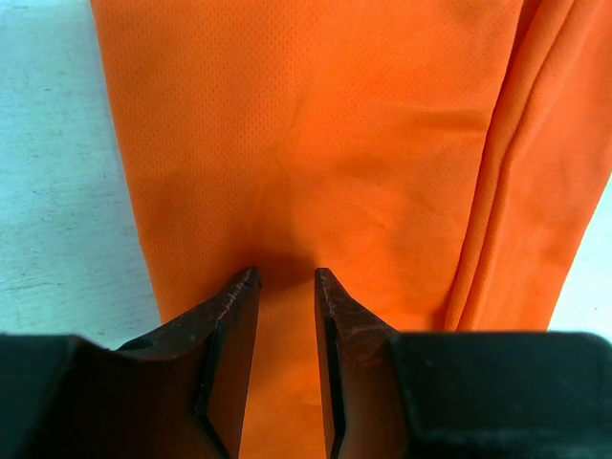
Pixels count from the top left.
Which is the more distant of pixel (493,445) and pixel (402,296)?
Pixel (402,296).

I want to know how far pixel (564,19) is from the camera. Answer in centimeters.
Around 13.5 centimetres.

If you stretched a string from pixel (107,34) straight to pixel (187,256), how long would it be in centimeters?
Around 7.3 centimetres.

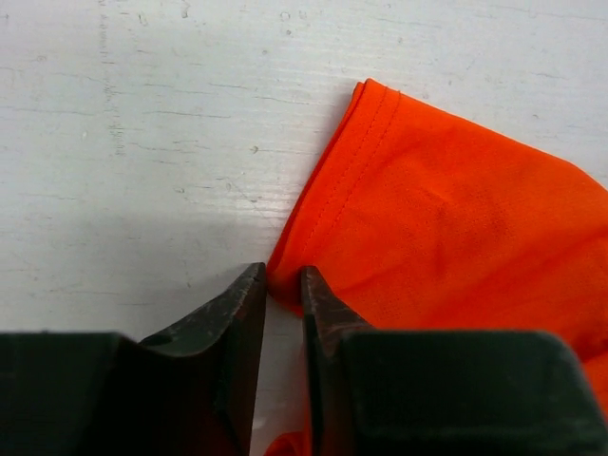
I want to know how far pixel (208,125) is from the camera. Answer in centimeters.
Around 15.3 centimetres.

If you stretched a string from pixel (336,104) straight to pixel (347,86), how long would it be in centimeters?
Around 1.0 centimetres.

